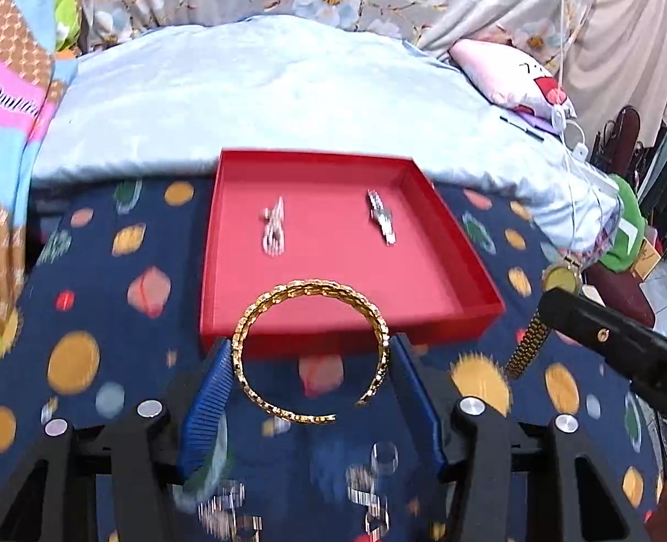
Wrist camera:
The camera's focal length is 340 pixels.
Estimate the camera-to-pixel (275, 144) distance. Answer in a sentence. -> The distance from the camera to pixel (275, 144) is 40.7cm.
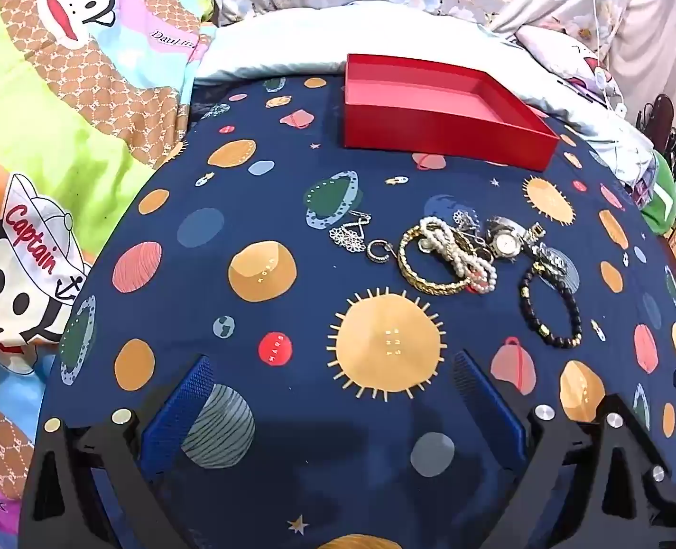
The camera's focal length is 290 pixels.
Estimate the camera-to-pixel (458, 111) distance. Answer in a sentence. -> The distance from the camera to pixel (458, 111) is 34.4cm.
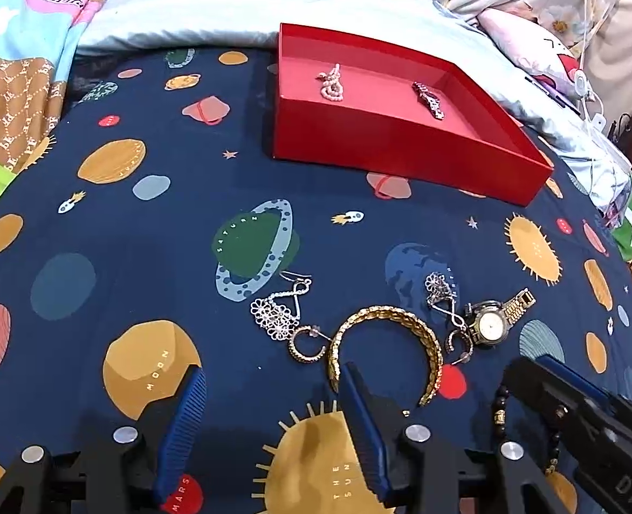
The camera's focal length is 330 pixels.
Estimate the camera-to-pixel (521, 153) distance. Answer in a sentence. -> The distance from the camera to pixel (521, 153) is 27.2cm.
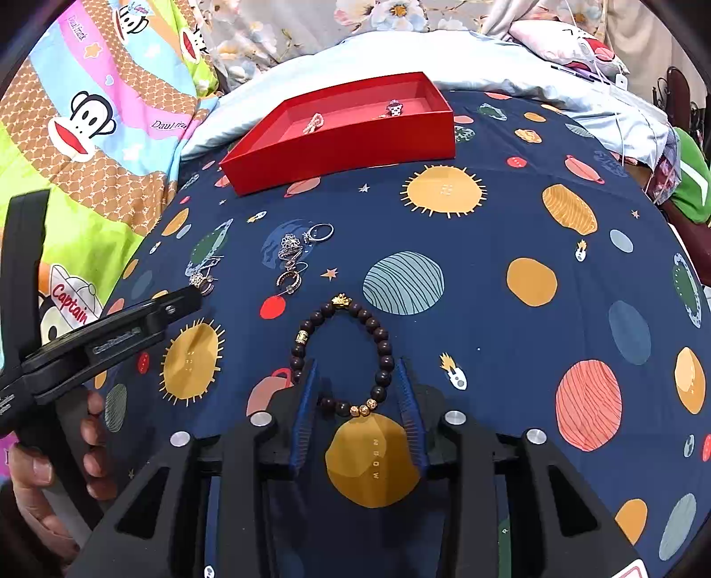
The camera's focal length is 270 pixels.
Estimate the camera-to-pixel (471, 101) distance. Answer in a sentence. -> The distance from the camera to pixel (471, 101) is 30.9cm.
